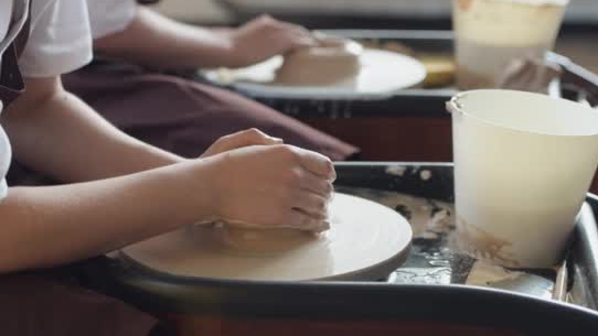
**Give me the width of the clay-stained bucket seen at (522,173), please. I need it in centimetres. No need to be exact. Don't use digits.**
nineteen centimetres

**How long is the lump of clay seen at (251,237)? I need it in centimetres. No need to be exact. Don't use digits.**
thirteen centimetres

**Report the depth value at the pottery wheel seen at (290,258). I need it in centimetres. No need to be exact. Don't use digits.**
one hundred fifty-one centimetres

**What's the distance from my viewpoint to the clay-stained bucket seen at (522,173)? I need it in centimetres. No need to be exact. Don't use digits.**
one hundred fifty-eight centimetres

